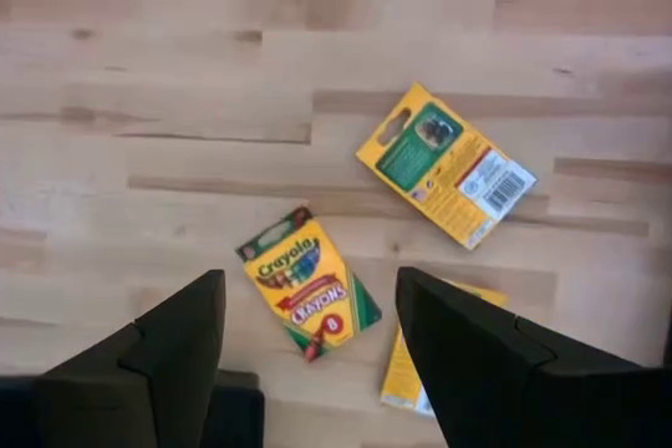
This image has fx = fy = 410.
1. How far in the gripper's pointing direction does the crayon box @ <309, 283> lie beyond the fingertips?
~7.8 inches
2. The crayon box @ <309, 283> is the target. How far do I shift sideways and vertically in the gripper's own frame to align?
right by 0.4 inches and down by 4.1 inches
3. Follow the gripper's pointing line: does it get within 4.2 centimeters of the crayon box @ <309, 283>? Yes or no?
no
